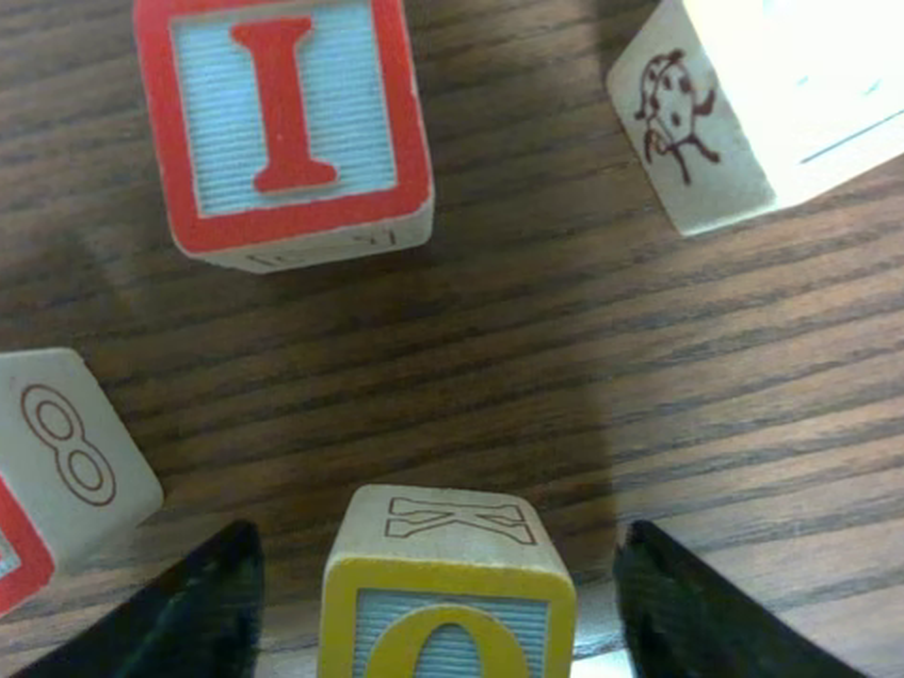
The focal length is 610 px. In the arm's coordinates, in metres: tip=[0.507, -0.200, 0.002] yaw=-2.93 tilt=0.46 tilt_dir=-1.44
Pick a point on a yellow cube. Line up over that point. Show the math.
Yellow cube: at (451, 599)
Spot straight below the gripper: (429, 556)
Gap right in the picture: about 0.002 m
Gap up in the picture: about 0.004 m
Picture right, in the arm's axes = (cos(yaw), sin(yaw)) = (cos(-2.93), sin(-2.93)) = (-0.978, -0.210)
Picture up, in the arm's axes = (-sin(yaw), cos(yaw)) = (0.210, -0.978)
Move = gap right * picture right + gap up * picture up = 0.002 * (-0.978, -0.210) + 0.004 * (0.210, -0.978) = (-0.001, -0.004) m
New position = tip + move = (0.507, -0.200) + (-0.001, -0.004) = (0.506, -0.204) m
Distance to move = sqrt((-0.001)^2 + (-0.004)^2) = 0.004 m
Lined up already (within 0.02 m)? 0.004 < 0.02, so yes
